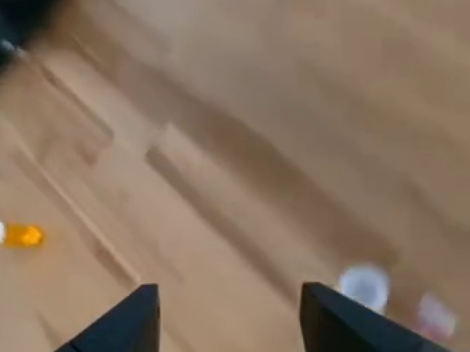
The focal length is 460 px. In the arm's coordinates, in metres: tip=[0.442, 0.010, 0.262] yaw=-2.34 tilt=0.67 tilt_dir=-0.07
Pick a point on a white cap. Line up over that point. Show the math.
White cap: pixel (364, 283)
Going straight down, the gripper lands at: (368, 291)
Error right in the picture ≈ 0.004 m
Error up in the picture ≈ 0.005 m
Picture right, in the arm's axes = (cos(yaw), sin(yaw)) = (cos(-2.34), sin(-2.34)) = (-0.696, -0.718)
Picture up, in the arm's axes = (-sin(yaw), cos(yaw)) = (0.718, -0.696)
Move = error right * picture right + error up * picture up = 0.004 * (-0.696, -0.718) + 0.005 * (0.718, -0.696) = (0.001, -0.006) m
Goal = tip + move = (0.442, 0.010) + (0.001, -0.006) = (0.443, 0.004) m
Length of the move = sqrt(0.001^2 + (-0.006)^2) = 0.006 m
Already lined up (within 0.02 m)? 0.006 < 0.02, so yes
